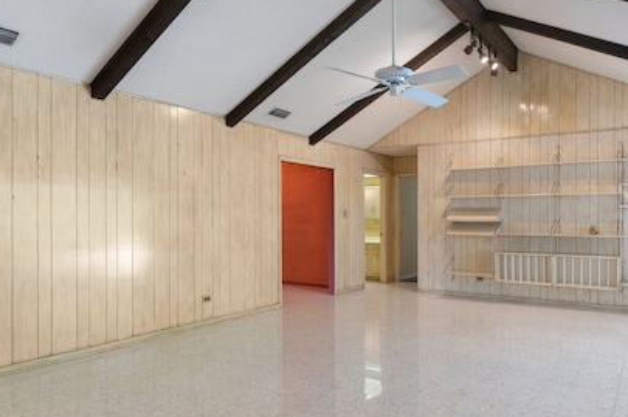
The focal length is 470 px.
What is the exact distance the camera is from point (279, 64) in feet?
18.4

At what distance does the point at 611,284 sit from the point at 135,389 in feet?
19.7

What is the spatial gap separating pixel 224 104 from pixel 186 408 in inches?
150

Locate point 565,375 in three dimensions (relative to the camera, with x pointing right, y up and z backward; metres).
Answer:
(2.08, -1.39, -3.59)

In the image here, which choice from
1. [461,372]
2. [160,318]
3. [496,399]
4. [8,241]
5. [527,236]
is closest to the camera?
[496,399]

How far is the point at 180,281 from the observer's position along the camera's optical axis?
582 centimetres

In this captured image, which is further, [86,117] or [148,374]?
[86,117]

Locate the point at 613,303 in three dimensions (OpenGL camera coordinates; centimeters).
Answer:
(428, -135, -614)

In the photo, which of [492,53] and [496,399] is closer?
[496,399]

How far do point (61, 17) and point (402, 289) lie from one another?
21.0ft

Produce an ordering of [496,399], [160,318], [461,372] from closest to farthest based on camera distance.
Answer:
[496,399] < [461,372] < [160,318]

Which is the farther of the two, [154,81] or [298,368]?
[154,81]

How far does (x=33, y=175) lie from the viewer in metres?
4.65

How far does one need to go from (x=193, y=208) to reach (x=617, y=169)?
5.74 metres

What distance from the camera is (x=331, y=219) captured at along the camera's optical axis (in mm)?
8145

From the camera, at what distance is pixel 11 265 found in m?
4.50

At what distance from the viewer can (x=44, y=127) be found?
473cm

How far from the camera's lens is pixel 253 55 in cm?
527

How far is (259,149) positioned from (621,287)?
5360 millimetres

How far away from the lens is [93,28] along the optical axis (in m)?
4.36

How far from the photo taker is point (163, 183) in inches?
224

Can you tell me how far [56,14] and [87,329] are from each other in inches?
114

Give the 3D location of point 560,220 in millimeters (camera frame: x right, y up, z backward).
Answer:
(3671, -183, -6530)
